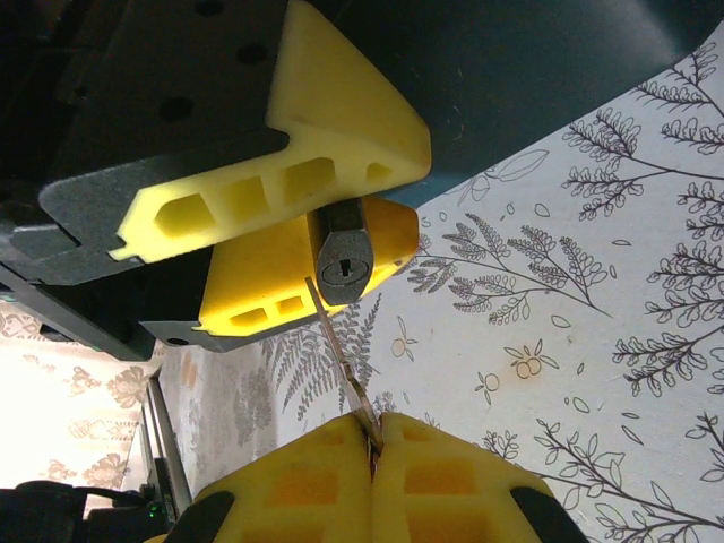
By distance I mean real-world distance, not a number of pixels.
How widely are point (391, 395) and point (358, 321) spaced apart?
4.6 centimetres

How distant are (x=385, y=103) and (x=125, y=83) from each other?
4.8 centimetres

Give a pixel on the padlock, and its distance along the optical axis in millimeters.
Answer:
(346, 264), 100 millimeters

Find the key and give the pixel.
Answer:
(337, 356)

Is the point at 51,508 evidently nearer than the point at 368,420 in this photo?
No

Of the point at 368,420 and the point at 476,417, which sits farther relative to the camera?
the point at 476,417

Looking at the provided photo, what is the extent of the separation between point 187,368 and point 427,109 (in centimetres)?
46.7

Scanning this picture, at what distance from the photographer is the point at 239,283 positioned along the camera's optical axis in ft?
0.370

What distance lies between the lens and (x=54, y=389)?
2.066 ft

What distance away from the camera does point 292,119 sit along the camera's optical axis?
7.1 cm

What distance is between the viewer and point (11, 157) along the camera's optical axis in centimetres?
7.5

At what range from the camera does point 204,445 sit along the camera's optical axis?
0.381 metres

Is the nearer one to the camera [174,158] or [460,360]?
[174,158]

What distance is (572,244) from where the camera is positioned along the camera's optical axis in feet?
0.427

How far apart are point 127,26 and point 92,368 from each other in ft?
2.295

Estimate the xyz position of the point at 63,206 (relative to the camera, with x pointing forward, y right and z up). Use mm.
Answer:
(69, -47, 10)

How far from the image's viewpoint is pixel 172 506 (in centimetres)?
42.0

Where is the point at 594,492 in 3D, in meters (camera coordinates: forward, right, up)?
(0.110, 0.058, -0.056)

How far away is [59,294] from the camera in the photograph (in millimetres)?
89
